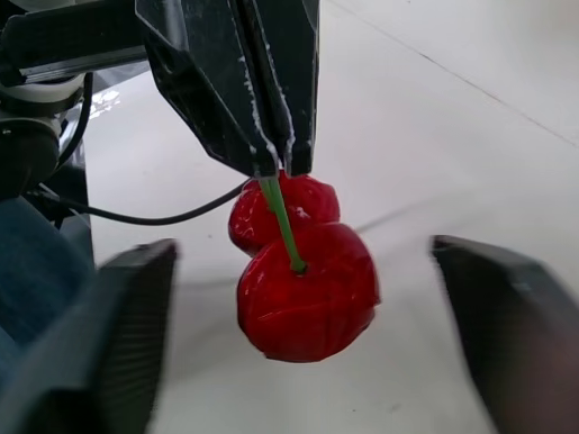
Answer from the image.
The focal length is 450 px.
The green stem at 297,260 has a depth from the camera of 92 millimetres.
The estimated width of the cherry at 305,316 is 31 millimetres.
